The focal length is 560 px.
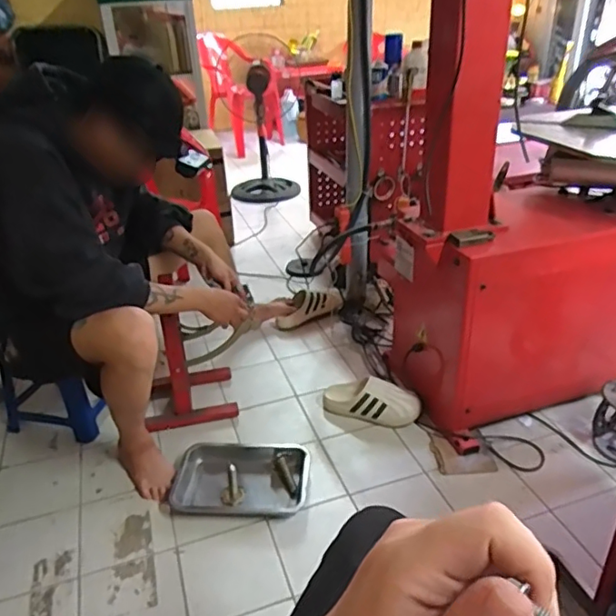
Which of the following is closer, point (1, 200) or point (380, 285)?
point (1, 200)

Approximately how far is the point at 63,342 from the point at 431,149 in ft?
2.864

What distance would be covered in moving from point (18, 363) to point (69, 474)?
299 millimetres

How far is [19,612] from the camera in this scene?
3.443 ft

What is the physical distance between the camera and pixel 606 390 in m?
1.327

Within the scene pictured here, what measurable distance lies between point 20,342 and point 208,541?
0.584 meters

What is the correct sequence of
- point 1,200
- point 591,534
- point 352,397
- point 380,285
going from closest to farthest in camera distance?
point 1,200 < point 591,534 < point 352,397 < point 380,285

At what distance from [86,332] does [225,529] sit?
515 mm

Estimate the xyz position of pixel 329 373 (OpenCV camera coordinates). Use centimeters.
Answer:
(6.3, 19.4, 165.9)

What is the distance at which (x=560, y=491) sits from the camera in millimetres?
1268

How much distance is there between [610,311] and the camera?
143.2 cm

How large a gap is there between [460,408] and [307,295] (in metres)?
0.698

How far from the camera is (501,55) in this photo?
106.8 centimetres

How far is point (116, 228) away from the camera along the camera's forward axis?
4.361ft

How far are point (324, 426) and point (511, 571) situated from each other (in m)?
1.328

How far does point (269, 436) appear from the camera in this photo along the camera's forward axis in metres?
1.490

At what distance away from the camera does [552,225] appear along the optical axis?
131.7 cm

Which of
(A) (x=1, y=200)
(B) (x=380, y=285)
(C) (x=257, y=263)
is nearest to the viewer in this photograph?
(A) (x=1, y=200)

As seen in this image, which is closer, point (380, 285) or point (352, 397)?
point (352, 397)

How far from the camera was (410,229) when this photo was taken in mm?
1304

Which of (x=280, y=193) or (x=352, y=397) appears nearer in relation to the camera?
(x=352, y=397)

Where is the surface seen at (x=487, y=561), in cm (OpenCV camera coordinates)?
(6.1, 8.7, 19.3)

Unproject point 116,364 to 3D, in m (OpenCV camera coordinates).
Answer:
(-0.376, 0.112, 1.104)
